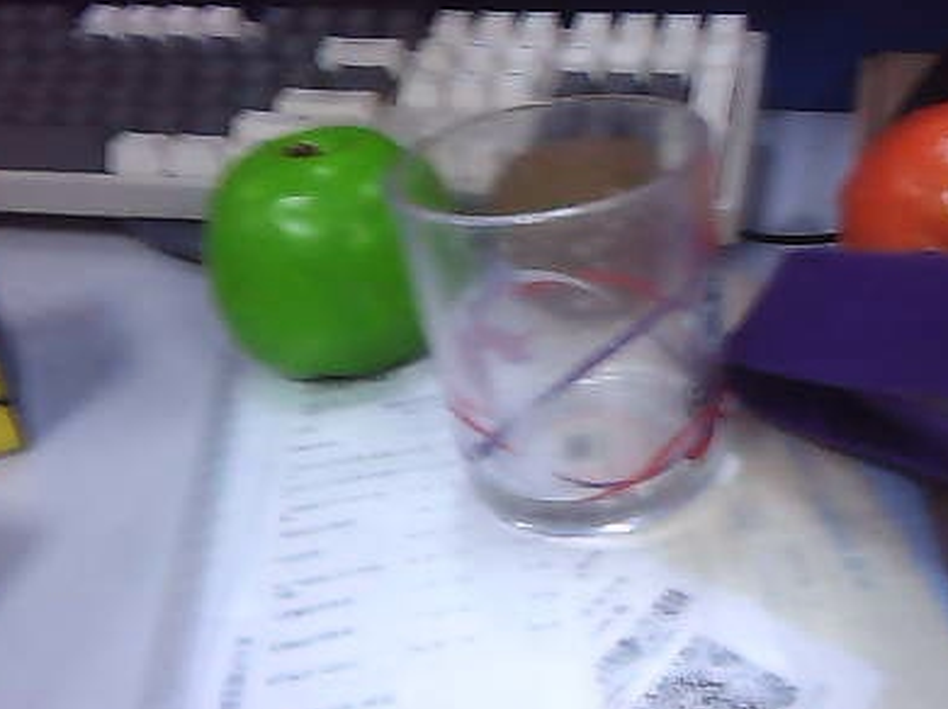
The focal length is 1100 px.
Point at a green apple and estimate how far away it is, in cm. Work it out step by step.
Location: (302, 248)
Edges: (296, 135), (321, 374)
Size in the image = √((321 - 296)² + (374 - 135)²) = 240 px
Real size ≈ 7.5 cm
Depth = focal length × real size / size in the image = 1100 × 7.5 / 240 = 34.4 cm
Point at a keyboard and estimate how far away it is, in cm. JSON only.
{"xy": [113, 110], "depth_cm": 45.2}
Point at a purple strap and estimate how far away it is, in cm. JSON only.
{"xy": [859, 353], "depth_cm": 26.0}
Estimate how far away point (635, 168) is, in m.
0.283
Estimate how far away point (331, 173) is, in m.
0.329
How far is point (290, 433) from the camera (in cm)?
33.7
